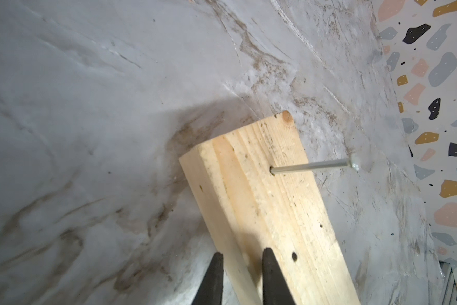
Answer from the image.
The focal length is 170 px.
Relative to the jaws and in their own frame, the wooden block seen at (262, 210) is 2 cm to the right, 2 cm up and 2 cm forward.
